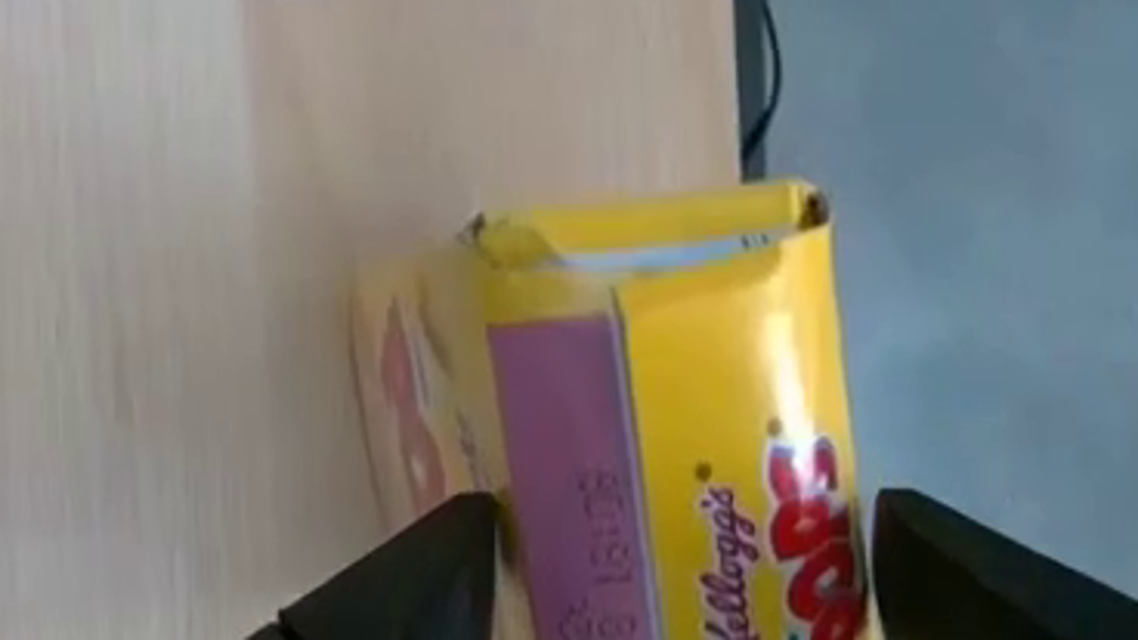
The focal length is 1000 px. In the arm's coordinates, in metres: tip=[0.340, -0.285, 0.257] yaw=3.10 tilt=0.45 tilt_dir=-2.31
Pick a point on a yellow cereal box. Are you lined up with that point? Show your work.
Yellow cereal box: pixel (657, 545)
Where the gripper would land: (697, 533)
Error right in the image: about -0.008 m
Error up in the image: about 0.001 m
Image right, in the arm's axes = (cos(yaw), sin(yaw)) = (cos(3.10), sin(3.10)) = (-0.999, 0.042)
Image up, in the arm's axes = (-sin(yaw), cos(yaw)) = (-0.042, -0.999)
Move = error right * image right + error up * image up = -0.008 * (-0.999, 0.042) + 0.001 * (-0.042, -0.999) = (0.008, -0.001) m
Target = tip + move = (0.340, -0.285) + (0.008, -0.001) = (0.348, -0.286) m
Length of the move = sqrt(0.008^2 + (-0.001)^2) = 0.008 m
Lined up (within 0.02 m)? 0.008 < 0.02, so yes
